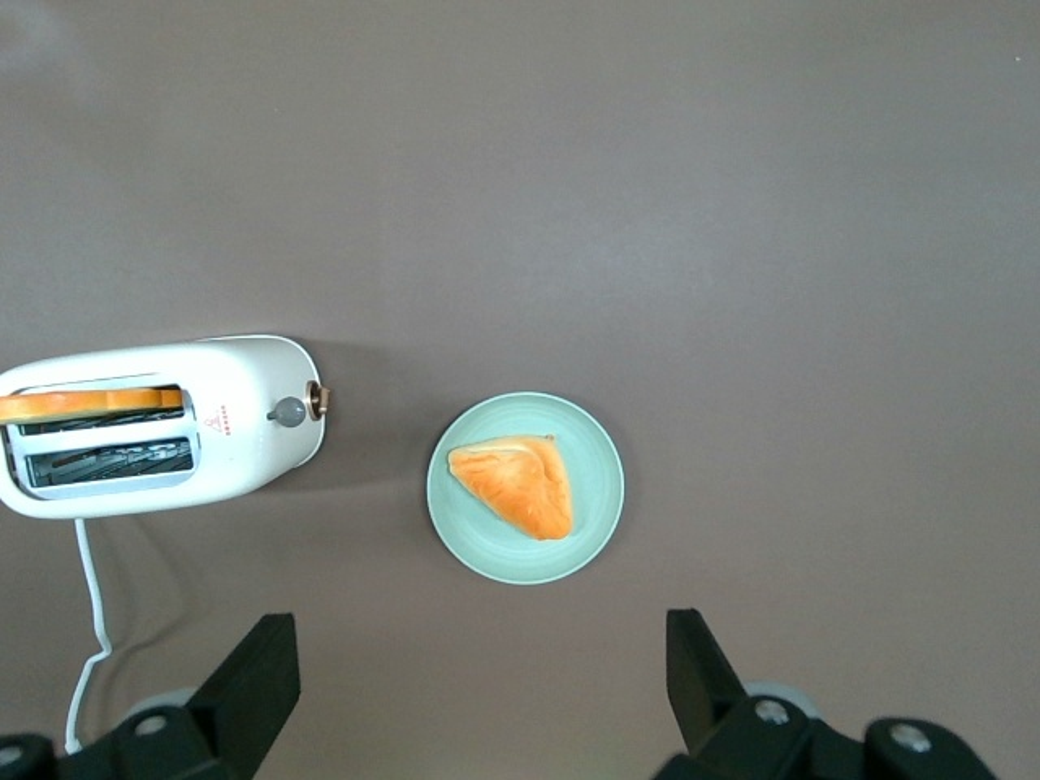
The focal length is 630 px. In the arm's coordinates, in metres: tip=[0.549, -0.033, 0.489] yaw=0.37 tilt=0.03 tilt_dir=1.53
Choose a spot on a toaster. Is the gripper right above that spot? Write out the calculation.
Toaster: at (244, 423)
Going straight down, the gripper lands at: (514, 395)
Error right in the picture ≈ -0.208 m
Error up in the picture ≈ -0.002 m
Picture right, in the arm's axes = (cos(yaw), sin(yaw)) = (cos(0.37), sin(0.37)) = (0.932, 0.362)
Picture up, in the arm's axes = (-sin(yaw), cos(yaw)) = (-0.362, 0.932)
Move = error right * picture right + error up * picture up = -0.208 * (0.932, 0.362) + (-0.002) * (-0.362, 0.932) = (-0.193, -0.077) m
New position = tip + move = (0.549, -0.033) + (-0.193, -0.077) = (0.356, -0.110) m
Length of the move = sqrt((-0.193)^2 + (-0.077)^2) = 0.208 m
Lined up (within 0.02 m)? 0.208 >= 0.02, so no
